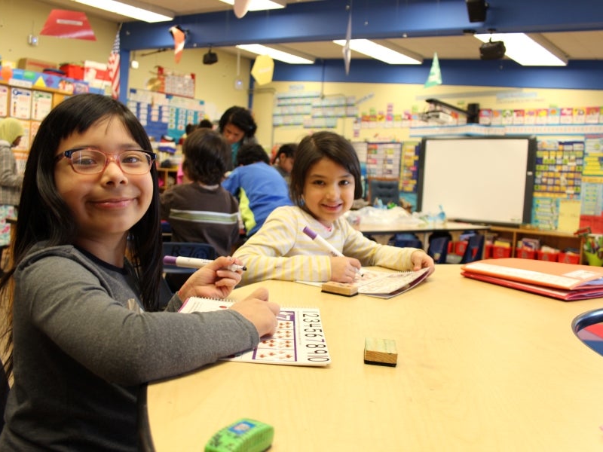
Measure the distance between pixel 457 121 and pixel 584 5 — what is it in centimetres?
318

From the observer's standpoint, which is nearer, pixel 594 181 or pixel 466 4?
pixel 466 4

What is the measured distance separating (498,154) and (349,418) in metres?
7.39

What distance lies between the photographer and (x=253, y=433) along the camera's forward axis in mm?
549

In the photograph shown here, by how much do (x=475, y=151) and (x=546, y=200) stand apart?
111 cm

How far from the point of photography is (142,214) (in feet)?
3.37

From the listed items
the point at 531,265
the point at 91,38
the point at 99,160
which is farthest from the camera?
the point at 91,38

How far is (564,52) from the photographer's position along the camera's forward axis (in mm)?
6690

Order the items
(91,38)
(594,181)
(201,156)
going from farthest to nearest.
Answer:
(594,181) > (91,38) > (201,156)

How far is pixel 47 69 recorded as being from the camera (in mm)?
6836

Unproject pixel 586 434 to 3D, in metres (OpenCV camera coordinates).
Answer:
(0.33, 0.24, 0.65)

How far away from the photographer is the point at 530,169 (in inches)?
287

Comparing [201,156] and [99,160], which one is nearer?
[99,160]

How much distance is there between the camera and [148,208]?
1.10 meters

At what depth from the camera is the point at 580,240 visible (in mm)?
6870

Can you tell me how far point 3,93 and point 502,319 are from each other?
6790 millimetres

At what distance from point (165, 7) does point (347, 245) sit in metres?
5.83

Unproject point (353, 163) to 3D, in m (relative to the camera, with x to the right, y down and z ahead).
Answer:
(0.18, -0.21, 1.88)

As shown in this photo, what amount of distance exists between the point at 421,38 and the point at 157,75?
158 inches

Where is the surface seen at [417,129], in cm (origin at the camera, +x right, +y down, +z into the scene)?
(171, -142, 822)

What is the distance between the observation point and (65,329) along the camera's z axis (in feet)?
2.32

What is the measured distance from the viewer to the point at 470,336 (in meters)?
1.03

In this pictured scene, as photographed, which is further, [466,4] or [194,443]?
[466,4]
